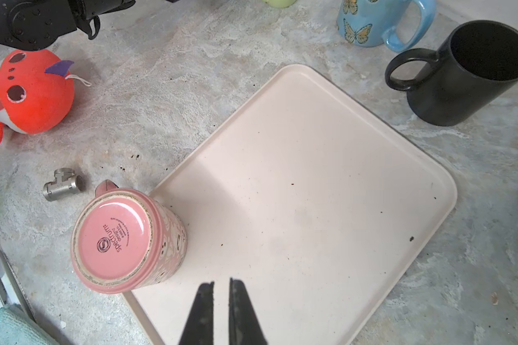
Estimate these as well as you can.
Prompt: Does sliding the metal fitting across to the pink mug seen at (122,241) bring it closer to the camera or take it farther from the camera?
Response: closer

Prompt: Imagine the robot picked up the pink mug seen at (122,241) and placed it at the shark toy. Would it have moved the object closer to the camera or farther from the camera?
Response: farther

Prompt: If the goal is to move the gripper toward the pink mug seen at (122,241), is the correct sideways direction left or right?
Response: left

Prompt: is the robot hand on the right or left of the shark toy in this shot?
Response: right

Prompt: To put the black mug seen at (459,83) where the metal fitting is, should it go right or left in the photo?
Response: left

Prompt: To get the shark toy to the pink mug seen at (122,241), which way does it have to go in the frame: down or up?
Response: down

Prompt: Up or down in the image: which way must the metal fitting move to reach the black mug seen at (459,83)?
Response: up

